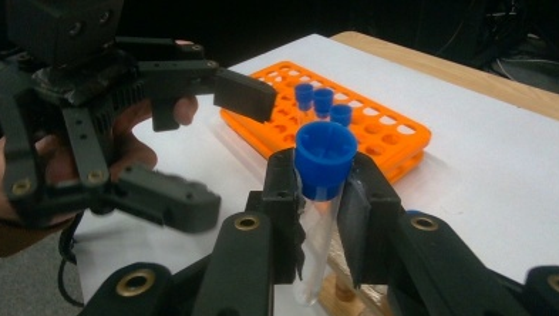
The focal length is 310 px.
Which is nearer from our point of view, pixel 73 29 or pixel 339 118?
pixel 73 29

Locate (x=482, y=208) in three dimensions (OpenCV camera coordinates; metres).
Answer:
(0.184, 0.046, 0.274)

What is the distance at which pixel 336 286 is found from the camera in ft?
0.707

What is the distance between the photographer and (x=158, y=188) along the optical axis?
130 mm

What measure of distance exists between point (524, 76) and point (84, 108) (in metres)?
1.985

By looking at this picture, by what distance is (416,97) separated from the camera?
1.380 ft

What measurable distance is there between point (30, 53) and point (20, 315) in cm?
128.7

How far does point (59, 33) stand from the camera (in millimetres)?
149

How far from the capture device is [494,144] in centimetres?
33.2

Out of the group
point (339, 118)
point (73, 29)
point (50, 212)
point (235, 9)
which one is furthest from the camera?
point (235, 9)

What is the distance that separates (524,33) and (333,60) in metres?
1.854

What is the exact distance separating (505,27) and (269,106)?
1937mm

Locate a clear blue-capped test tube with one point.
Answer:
(320,181)

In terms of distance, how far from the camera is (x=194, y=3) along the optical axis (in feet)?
3.424

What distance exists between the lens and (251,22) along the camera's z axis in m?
1.232

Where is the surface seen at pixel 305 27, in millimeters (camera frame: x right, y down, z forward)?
(120, -608, 1440)

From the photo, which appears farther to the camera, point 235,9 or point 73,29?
point 235,9

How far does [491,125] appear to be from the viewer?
35.5 cm
